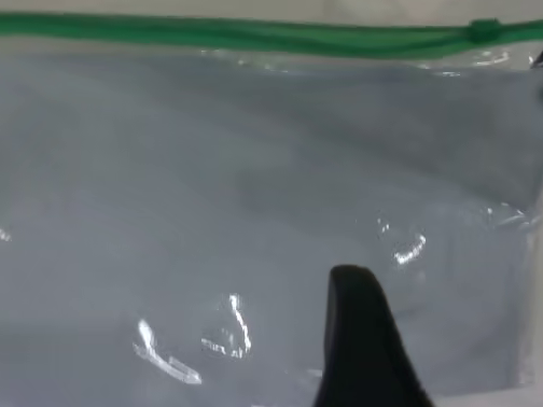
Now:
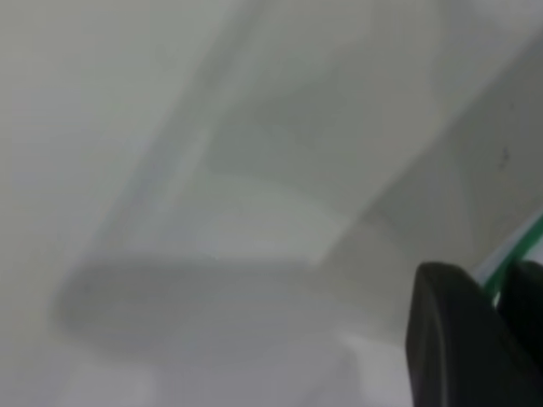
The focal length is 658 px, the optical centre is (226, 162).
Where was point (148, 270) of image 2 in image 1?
out of view
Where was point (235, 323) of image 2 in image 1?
out of view
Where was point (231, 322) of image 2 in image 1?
out of view
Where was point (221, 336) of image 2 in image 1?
out of view
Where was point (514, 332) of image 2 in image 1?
on the gripper
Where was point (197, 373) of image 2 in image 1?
out of view
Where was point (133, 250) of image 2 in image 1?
out of view
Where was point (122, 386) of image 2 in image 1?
out of view
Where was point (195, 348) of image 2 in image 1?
out of view
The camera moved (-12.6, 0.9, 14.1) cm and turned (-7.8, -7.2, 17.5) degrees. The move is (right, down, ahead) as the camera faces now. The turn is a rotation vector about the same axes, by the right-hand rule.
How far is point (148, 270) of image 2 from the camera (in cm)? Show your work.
Match in image 1: out of view, so can't triangulate
Depth by eye ≈ 23.6 cm
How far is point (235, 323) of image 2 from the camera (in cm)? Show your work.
Match in image 1: out of view, so can't triangulate
Depth by eye ≈ 23.6 cm
